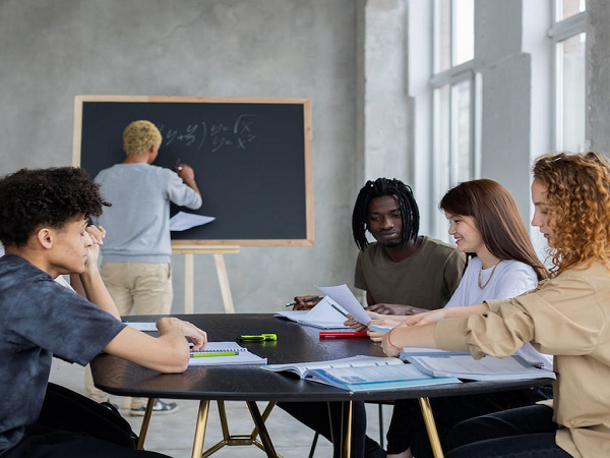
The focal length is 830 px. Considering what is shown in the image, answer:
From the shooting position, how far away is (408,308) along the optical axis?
9.09ft

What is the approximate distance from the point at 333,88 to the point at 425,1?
106cm

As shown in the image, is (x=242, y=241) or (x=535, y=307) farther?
(x=242, y=241)

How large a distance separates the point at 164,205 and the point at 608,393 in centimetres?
325

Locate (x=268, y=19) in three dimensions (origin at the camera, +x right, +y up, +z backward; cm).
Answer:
(-30, 173, -693)

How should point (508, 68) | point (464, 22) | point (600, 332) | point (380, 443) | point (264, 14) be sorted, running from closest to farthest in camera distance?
1. point (600, 332)
2. point (380, 443)
3. point (508, 68)
4. point (464, 22)
5. point (264, 14)

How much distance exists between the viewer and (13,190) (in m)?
1.80

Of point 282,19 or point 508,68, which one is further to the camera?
point 282,19

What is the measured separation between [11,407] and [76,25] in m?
5.57

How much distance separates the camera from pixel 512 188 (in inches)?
175

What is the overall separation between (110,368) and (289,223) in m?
3.08

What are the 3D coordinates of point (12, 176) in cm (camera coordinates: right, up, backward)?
(-65, 12, -187)

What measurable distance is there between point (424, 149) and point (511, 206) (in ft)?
12.9

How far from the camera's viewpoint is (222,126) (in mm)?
5063

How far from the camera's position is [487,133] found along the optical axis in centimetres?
477

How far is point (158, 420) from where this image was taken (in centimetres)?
433

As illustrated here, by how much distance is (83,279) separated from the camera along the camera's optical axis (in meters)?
2.49

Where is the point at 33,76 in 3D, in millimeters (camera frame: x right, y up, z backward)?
(-2185, 1222, -6753)

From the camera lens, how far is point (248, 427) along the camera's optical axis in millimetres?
4191

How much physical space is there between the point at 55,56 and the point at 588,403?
19.6 ft

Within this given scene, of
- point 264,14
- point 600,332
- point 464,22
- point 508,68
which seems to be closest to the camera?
point 600,332

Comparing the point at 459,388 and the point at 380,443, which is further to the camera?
the point at 380,443

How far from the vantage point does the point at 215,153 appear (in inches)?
198
